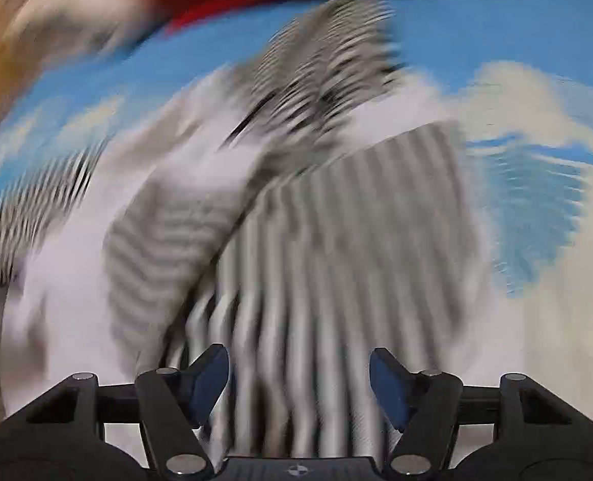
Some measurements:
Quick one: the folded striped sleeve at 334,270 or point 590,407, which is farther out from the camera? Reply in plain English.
The folded striped sleeve at 334,270 is farther.
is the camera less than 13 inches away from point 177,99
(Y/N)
N
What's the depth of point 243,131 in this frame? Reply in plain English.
It's roughly 14.3 inches from the lens.
